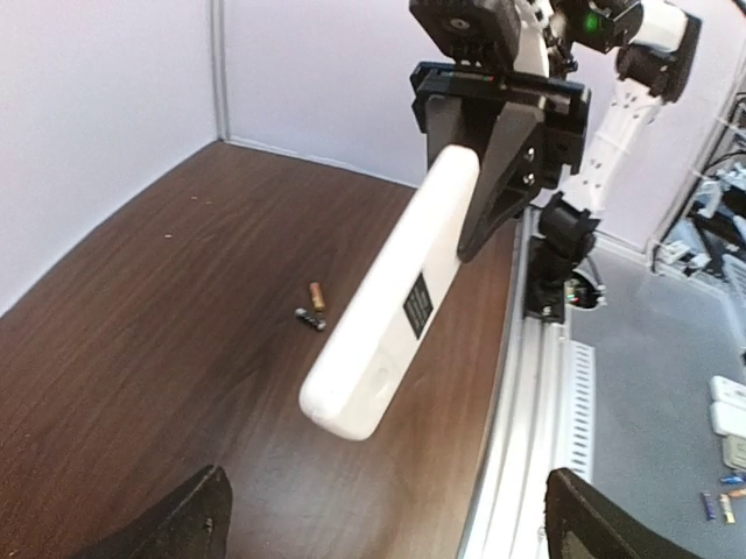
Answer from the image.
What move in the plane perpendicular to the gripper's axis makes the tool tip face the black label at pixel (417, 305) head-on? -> Needs 1.2 centimetres to the right and 1.8 centimetres up to point at the black label at pixel (417, 305).
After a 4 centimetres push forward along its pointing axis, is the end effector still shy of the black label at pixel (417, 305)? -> Yes
